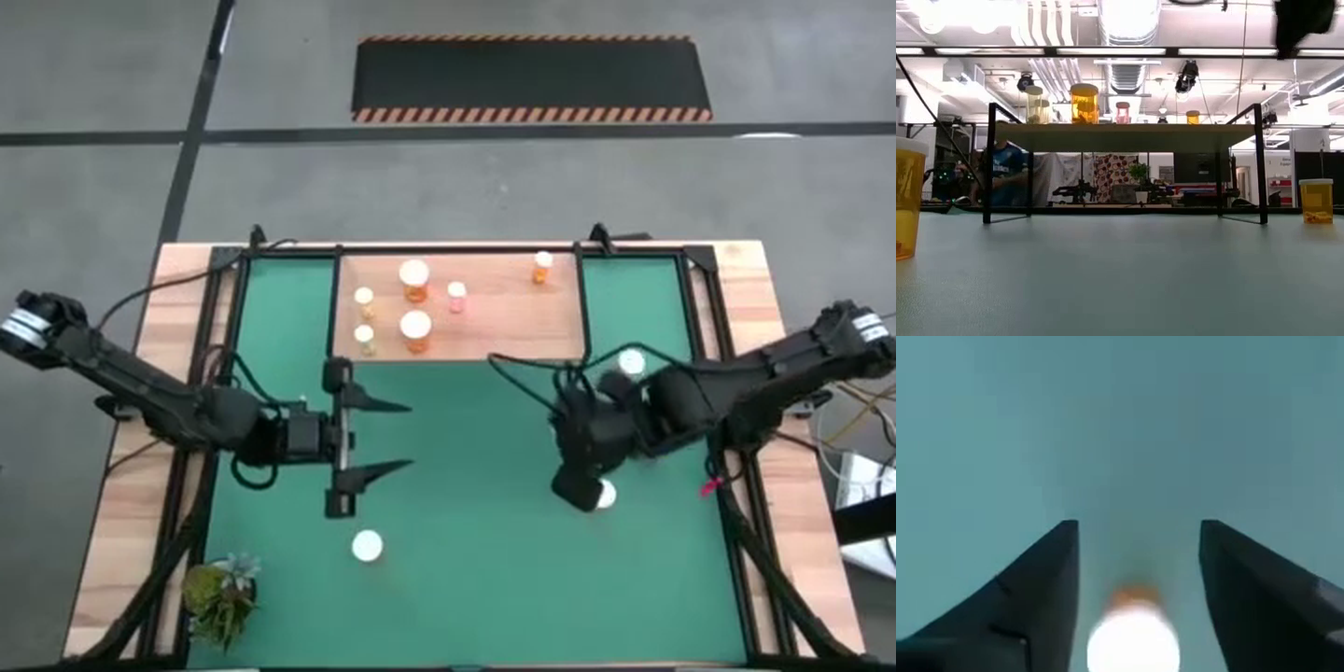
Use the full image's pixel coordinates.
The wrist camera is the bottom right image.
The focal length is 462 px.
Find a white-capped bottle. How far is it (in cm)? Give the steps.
Pixel: (1132, 657)
Edges: (1087, 645), (1178, 645)
Size in the image = 1178 − 1087 = 91 px
True size ≈ 4.6 cm
Depth = focal length × true size ÷ size in the image = 462 × 4.6 ÷ 91 = 23.4 cm
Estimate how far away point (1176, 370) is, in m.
0.288
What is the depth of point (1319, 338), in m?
0.282
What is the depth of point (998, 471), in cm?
29.6
